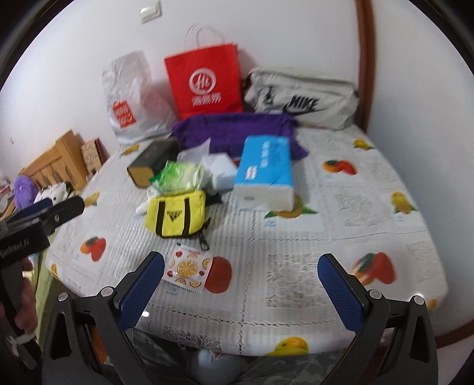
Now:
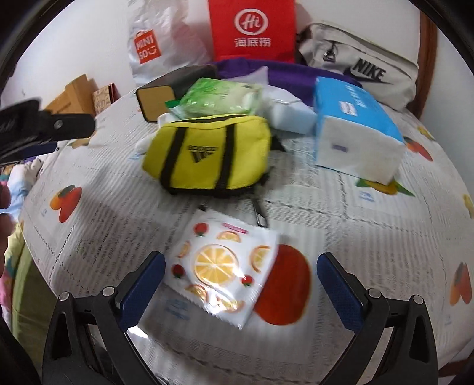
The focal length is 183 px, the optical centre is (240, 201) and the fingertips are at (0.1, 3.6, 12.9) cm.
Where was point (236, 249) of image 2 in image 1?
[195, 261]
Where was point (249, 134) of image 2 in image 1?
[195, 203]
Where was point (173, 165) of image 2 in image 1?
[162, 223]
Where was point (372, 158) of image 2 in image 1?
[269, 201]
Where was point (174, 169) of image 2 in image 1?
[162, 225]
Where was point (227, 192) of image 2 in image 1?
[189, 235]
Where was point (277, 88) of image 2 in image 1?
[218, 155]
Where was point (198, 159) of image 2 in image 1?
[173, 218]
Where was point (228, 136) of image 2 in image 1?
[186, 204]
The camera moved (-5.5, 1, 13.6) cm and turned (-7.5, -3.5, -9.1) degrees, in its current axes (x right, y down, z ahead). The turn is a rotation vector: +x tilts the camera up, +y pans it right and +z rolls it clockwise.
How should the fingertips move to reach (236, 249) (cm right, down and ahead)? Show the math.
Same point in image 1: (195, 261)
Lens distortion: too large to triangulate
Depth by eye ≈ 11.7 cm
Right of the camera = (x - centre x) × depth / focal length = (236 - 240) × 11.7 / 183 = -0.3 cm
Down from the camera = (y - centre y) × depth / focal length = (249 - 201) × 11.7 / 183 = 3.1 cm
Offset = (right, down, depth) - fingertips = (-0.3, 3.1, 11.7) - (0.1, 3.6, 12.9) = (-0.4, -0.5, -1.2) cm
Between the fingers? yes
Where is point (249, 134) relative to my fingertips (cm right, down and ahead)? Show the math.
Same point in image 1: (195, 203)
Lens distortion: small
Corrected for the turn = (195, 203) rotated by (7.5, 3.5, 9.1) degrees = (208, 173)
Shift in x = 208 - 249 = -41 px
Pixels from centre = 208 - 240 = -32 px
Depth = (focal length × move right - pixels from centre × move ahead) / shift = (183 × (-5.5) - (-32) × 13.6) / (-41) = (-1006.5 - (-435.2)) / (-41) = -571.3 / (-41) = 13.9 cm
Right of the camera ≈ 0.7 cm
Down from the camera ≈ -5.4 cm
Offset = (right, down, depth) - fingertips = (0.7, -5.4, 13.9) - (0.1, 3.6, 12.9) = (0.6, -9.0, 1.0) cm
Between the fingers? no
